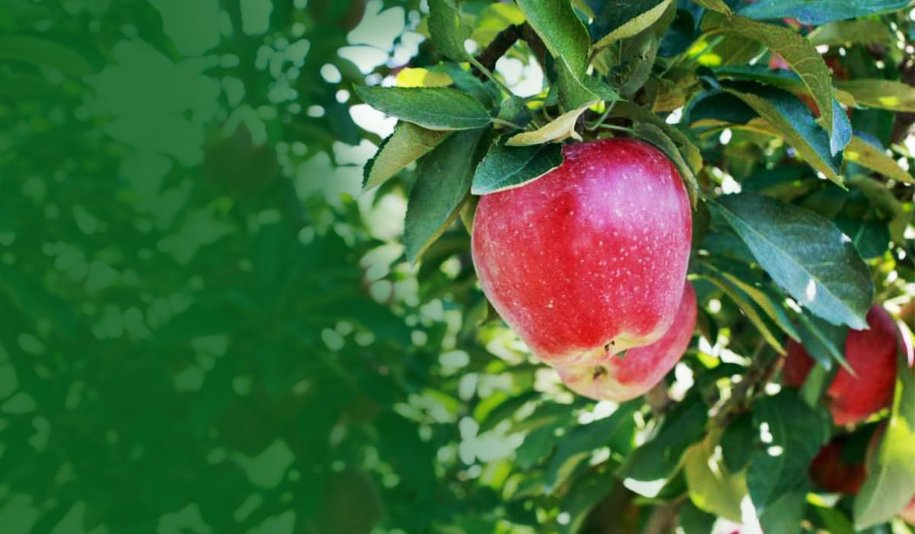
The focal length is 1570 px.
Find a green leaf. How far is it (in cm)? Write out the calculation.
Pixel: (804, 255)
Endpoints: (724, 195), (869, 309)
Span in pixels = √((869 - 724)² + (309 - 195)²) = 184 px
Physical span ≈ 6.8 cm
Depth = focal length · physical span / span in pixels = 1570 · 6.8 / 184 = 58.0 cm
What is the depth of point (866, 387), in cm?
75.6
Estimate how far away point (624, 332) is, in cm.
54.9
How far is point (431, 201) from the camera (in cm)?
55.1
